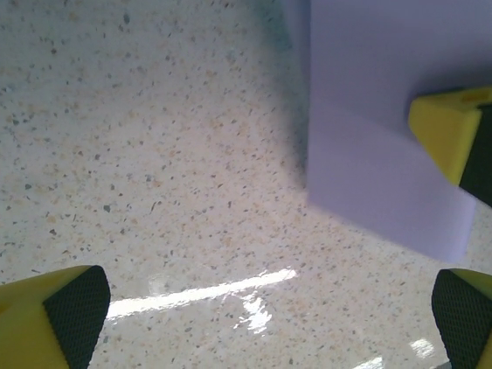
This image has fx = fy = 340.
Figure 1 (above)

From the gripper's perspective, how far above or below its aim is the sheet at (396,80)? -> up 3.3 cm
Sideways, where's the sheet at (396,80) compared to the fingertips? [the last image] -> right 5.9 cm
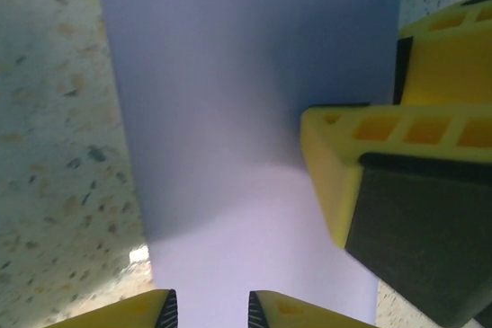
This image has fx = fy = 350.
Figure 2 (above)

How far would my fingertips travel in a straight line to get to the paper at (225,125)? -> around 5.3 cm
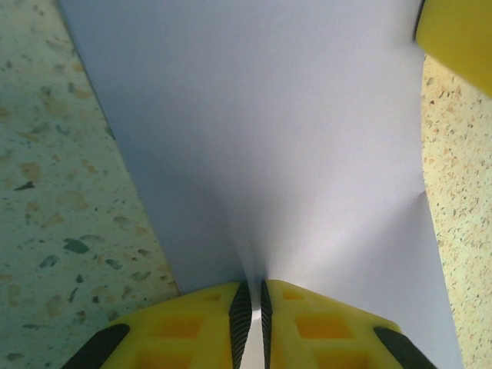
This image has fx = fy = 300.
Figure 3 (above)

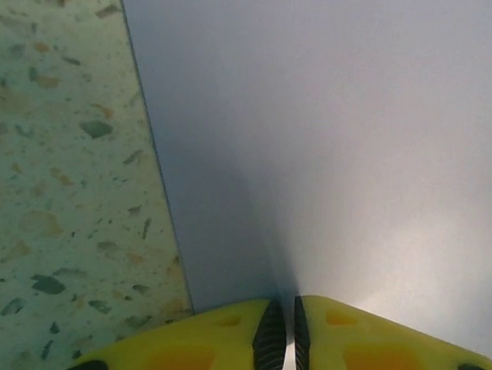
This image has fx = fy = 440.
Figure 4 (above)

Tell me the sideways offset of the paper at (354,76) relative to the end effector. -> right 1.4 cm
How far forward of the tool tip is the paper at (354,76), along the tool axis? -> around 1.6 cm
